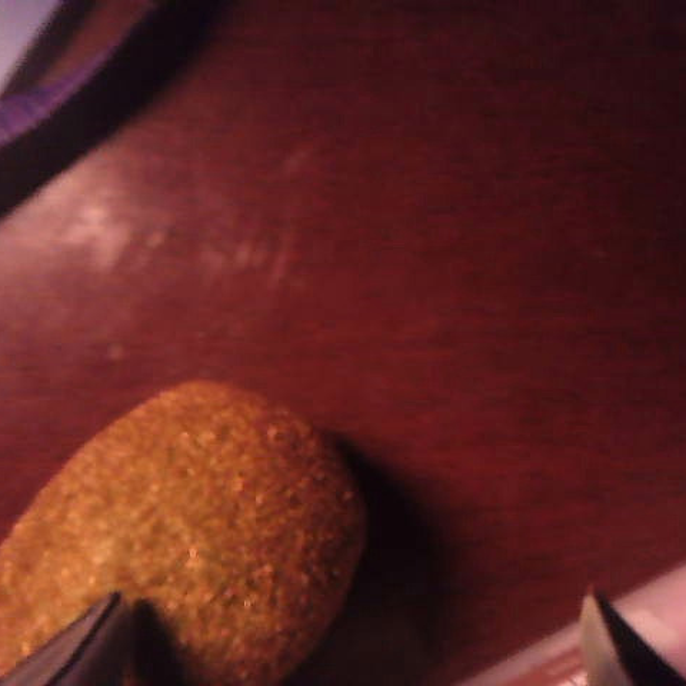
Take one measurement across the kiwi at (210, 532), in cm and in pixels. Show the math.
Physical span ≈ 6.5 cm
Endpoints: (13, 525), (363, 539)
Apparent span = √((363 − 13)² + (539 − 525)²) = 350 px
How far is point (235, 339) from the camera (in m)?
0.16
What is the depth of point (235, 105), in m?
0.17
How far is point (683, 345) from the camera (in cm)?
17.8
